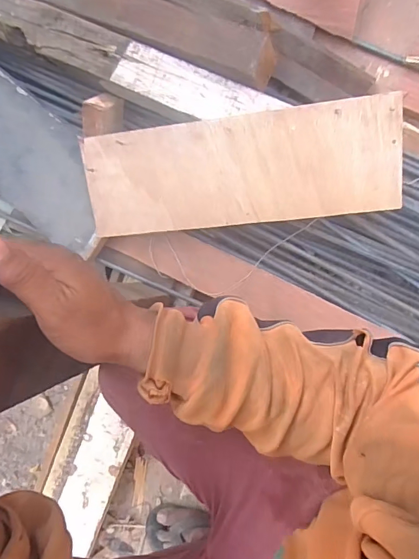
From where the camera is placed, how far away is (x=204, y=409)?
30.5 cm

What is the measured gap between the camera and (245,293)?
628 millimetres

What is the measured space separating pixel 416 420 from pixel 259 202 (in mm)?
372

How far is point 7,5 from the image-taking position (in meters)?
0.619

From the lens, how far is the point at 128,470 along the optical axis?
77.4 centimetres

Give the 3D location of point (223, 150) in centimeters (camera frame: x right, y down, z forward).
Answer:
(1.8, -16.4, 55.1)

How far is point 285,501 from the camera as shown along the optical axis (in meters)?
0.382

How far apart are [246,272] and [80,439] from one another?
39.9 cm

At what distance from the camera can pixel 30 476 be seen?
2.643 feet

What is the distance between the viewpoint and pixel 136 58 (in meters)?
0.587

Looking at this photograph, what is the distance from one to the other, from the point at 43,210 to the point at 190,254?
0.770 feet

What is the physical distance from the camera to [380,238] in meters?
0.588

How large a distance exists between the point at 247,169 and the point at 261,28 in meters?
0.172

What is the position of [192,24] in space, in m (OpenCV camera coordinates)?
(-0.021, -0.329, 0.560)

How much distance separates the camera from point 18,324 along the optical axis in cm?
27.5

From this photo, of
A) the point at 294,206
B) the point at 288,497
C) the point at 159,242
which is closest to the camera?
the point at 288,497

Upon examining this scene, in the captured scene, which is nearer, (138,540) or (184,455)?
(184,455)

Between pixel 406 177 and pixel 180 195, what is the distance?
31.0cm

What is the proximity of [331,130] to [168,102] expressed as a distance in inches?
8.48

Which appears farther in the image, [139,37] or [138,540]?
[138,540]

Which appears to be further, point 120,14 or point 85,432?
point 85,432

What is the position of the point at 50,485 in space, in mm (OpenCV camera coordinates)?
(-270, 350, 737)

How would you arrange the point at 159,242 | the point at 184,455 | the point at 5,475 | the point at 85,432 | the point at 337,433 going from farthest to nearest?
the point at 5,475 → the point at 85,432 → the point at 159,242 → the point at 184,455 → the point at 337,433
